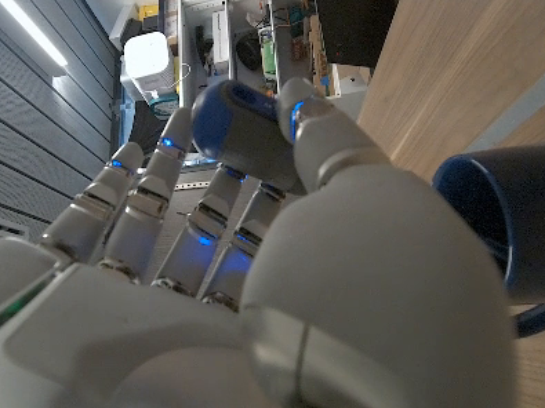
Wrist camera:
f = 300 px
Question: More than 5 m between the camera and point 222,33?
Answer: Nope

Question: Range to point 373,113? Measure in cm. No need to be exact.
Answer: Close to 68 cm.

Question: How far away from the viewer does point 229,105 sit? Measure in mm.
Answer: Estimated at 135 mm.

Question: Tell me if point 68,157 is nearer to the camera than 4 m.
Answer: Yep

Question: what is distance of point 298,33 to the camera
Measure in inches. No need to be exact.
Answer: Roughly 91 in from the viewpoint.

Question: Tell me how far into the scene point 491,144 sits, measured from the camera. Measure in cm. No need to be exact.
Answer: About 34 cm from the camera.

